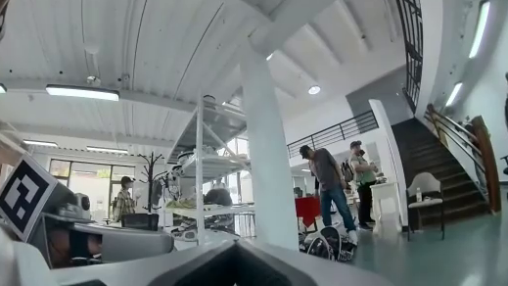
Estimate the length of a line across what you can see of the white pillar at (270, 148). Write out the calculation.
Actual size ≈ 30.0 cm
Endpoints: (249, 150), (286, 147)
Apparent size = sqrt((286 - 249)^2 + (150 - 147)^2) = 37 px
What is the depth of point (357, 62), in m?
4.07
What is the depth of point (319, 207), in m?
2.30
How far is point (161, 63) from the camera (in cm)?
150.1
